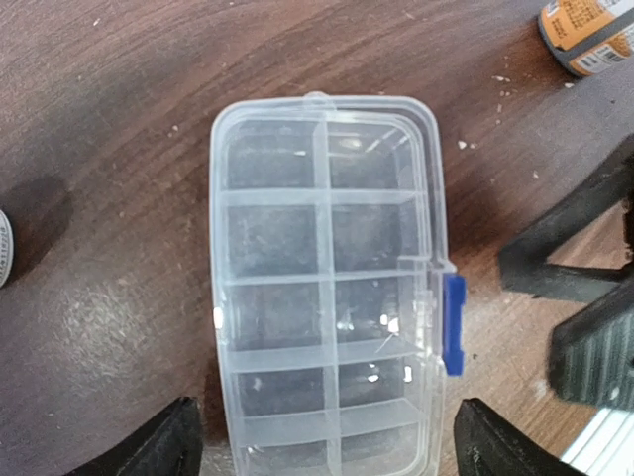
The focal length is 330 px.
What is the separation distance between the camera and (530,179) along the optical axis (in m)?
0.134

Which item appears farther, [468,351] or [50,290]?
[468,351]

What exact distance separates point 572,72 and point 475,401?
192 millimetres

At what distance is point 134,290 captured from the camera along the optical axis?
0.100 metres

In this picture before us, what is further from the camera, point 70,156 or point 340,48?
point 340,48

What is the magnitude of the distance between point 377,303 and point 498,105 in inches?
4.24

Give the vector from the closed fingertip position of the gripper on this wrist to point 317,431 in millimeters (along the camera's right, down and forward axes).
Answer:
(-4, 14, 16)

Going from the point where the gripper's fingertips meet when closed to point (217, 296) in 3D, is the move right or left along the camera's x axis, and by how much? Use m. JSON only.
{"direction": "left", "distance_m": 0.037}

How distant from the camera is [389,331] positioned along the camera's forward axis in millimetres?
116

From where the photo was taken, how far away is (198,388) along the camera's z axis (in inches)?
4.06

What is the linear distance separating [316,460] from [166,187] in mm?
113

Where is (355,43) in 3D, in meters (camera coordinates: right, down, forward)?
(0.012, -0.084, 0.119)

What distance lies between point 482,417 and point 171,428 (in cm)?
8.8

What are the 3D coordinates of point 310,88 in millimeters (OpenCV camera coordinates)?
(-6, -59, 115)

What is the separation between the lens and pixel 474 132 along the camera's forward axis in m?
0.128

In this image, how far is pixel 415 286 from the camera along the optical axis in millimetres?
118

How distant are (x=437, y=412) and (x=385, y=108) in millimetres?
122

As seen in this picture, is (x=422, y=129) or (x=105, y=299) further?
(x=422, y=129)

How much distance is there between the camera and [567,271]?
91mm

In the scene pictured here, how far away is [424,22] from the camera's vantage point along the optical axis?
126 millimetres

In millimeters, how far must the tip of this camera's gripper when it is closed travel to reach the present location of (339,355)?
25

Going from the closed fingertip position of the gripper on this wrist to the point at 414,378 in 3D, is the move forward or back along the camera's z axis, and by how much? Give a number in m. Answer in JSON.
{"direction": "forward", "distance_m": 0.025}

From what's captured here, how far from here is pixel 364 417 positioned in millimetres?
113

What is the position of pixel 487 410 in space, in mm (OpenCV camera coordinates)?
(47, 47, 81)

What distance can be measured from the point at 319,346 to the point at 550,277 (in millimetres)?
81
